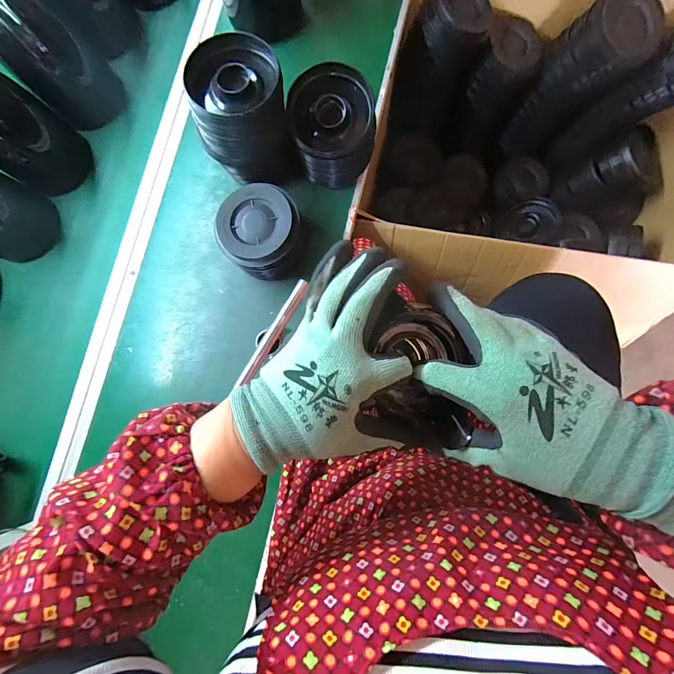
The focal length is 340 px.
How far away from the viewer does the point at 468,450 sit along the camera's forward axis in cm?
24.1

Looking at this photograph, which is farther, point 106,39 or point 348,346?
point 106,39

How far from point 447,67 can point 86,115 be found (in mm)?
673

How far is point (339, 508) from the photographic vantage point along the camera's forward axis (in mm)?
371

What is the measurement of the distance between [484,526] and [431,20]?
81.0 cm

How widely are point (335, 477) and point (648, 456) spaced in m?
0.293

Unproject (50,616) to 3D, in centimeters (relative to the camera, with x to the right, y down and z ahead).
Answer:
(-16.3, 15.9, 19.6)

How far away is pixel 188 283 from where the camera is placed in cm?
56.9

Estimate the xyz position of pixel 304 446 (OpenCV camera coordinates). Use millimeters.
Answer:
(-22, 74, 233)

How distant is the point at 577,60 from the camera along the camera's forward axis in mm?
629

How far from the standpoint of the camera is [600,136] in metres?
0.715

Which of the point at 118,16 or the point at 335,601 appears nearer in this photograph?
the point at 335,601

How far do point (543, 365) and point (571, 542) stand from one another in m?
0.150

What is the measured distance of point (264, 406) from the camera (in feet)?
0.784

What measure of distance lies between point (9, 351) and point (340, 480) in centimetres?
62.6

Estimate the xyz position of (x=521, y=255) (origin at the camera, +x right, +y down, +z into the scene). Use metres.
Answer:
(0.305, -0.135, 0.570)

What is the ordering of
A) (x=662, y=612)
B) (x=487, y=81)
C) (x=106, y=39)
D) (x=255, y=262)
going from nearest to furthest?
(x=662, y=612) < (x=255, y=262) < (x=106, y=39) < (x=487, y=81)

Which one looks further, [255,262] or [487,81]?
[487,81]

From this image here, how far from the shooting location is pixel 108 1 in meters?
0.605

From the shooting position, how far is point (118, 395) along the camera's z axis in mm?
551

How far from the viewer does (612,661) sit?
7.02 inches

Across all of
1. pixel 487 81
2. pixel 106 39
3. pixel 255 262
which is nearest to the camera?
pixel 255 262

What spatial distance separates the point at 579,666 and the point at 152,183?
753 mm
